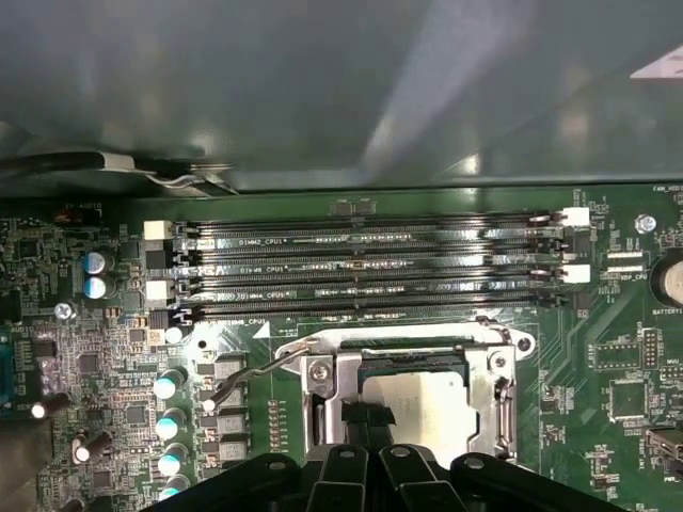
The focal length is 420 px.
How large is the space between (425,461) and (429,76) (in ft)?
0.31

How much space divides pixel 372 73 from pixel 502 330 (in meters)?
0.13

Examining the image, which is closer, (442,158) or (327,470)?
(327,470)

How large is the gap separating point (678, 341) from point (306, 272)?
6.22 inches

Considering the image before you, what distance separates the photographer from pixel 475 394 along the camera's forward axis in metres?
0.16

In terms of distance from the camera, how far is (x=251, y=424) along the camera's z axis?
0.17m

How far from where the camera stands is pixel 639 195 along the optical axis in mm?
172

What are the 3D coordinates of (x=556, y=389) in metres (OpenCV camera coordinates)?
(0.089, 0.053, 0.173)

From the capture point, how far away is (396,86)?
70 millimetres

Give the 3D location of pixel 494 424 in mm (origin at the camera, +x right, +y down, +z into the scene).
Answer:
(61, 64, 165)

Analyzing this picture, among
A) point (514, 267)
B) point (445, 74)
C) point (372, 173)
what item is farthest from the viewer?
point (514, 267)

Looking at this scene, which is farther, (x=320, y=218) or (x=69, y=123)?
(x=320, y=218)

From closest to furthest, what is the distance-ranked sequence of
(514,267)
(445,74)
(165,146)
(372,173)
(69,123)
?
(445,74) → (69,123) → (165,146) → (372,173) → (514,267)

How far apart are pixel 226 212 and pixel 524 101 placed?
0.12 metres

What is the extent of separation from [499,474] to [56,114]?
4.94 inches

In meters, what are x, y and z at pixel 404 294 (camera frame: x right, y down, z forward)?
(0.025, 0.013, 0.165)

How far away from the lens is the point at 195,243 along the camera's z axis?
0.16 meters

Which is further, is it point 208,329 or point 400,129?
point 208,329

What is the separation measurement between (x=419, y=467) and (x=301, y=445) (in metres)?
0.07

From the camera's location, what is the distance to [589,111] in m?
0.08

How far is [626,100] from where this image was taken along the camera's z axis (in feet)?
0.25

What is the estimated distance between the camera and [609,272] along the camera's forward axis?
17.2 centimetres

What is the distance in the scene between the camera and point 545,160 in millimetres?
130
